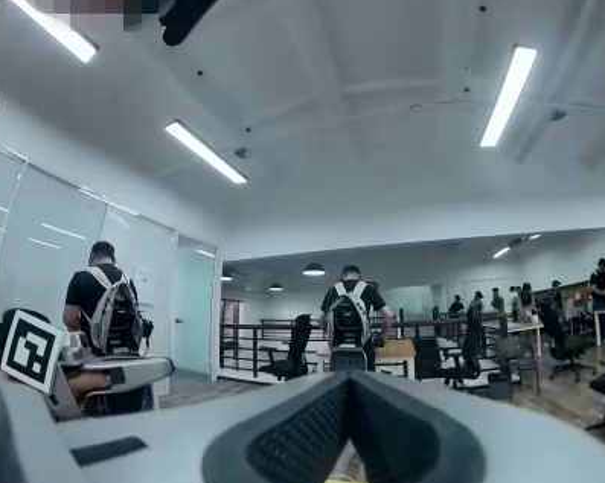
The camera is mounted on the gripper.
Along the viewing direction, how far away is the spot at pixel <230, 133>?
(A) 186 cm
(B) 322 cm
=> B
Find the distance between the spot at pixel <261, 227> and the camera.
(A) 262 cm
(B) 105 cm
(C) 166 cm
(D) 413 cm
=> D
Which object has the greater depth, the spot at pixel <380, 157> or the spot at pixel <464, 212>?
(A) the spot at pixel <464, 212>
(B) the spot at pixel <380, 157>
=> B
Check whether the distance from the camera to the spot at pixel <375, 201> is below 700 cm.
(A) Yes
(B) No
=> A
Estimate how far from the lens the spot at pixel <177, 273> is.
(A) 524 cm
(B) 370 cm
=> B
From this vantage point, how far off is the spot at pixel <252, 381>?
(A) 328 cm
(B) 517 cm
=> A
